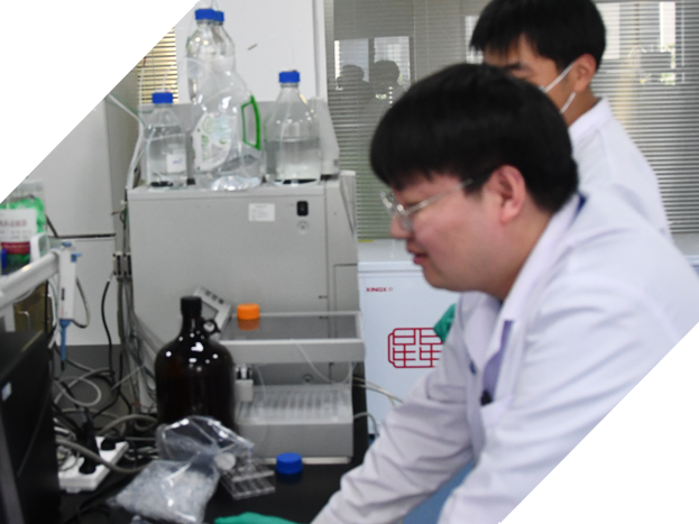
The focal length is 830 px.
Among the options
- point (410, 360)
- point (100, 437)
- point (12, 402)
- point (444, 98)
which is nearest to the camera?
point (444, 98)

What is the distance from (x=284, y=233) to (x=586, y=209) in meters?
0.86

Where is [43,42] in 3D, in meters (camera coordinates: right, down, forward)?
(-1.21, -0.87, 3.29)

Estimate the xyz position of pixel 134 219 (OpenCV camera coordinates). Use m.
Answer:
(-0.42, -0.08, 1.63)

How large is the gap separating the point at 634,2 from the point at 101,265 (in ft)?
7.37

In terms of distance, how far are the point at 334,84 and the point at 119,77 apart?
86 cm

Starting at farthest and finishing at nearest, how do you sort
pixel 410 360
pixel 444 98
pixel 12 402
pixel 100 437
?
pixel 410 360, pixel 100 437, pixel 12 402, pixel 444 98

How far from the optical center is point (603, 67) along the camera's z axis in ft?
10.8

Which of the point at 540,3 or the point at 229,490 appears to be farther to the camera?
the point at 540,3

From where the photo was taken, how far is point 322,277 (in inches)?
64.0

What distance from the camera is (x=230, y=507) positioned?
1.16 metres

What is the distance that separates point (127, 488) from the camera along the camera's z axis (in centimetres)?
115

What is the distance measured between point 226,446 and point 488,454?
0.62 m

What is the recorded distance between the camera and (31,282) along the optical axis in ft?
3.54

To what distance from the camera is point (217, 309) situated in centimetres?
160

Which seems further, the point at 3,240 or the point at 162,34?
the point at 162,34

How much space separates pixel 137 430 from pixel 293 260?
1.41ft

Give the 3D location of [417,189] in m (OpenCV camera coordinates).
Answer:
(0.07, -0.07, 0.82)

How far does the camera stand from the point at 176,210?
5.31 feet

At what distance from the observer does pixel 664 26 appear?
10.6 feet

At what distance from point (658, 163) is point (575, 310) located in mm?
2878

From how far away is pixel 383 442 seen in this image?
1.11 meters

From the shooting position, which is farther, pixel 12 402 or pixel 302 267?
pixel 302 267
